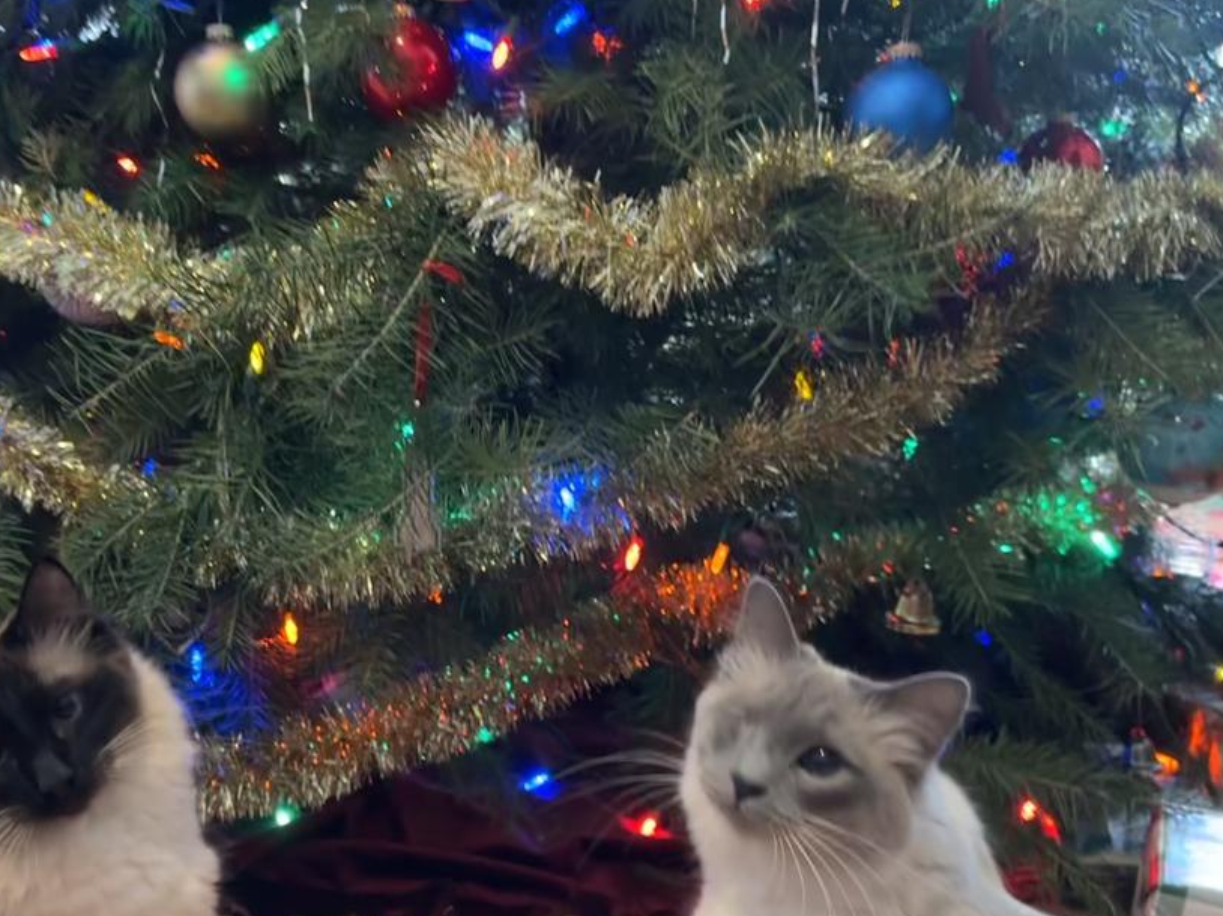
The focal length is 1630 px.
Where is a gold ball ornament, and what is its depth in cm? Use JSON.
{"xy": [218, 89], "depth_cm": 107.3}
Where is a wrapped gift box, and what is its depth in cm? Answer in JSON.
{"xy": [1219, 551], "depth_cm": 145.8}
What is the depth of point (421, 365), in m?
1.040
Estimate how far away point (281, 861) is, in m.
1.221
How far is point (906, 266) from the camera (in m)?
0.958
